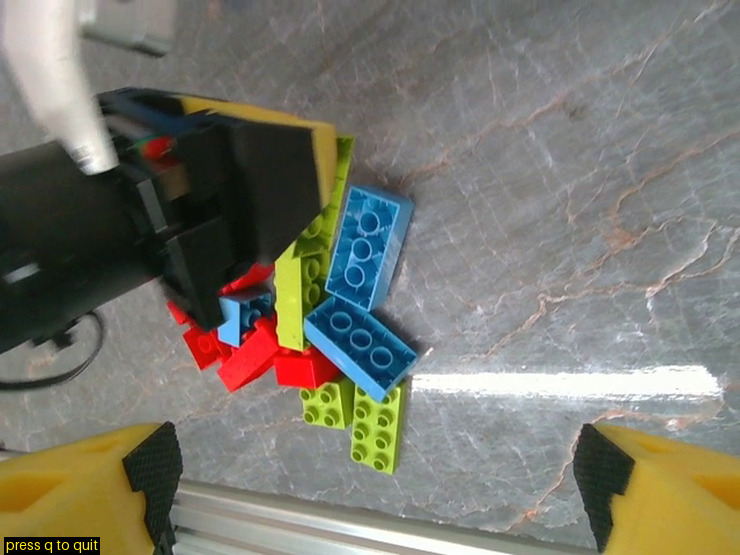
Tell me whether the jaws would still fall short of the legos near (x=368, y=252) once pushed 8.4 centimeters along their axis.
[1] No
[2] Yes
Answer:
[2] Yes
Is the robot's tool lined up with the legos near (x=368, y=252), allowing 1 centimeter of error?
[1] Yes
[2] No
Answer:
[2] No
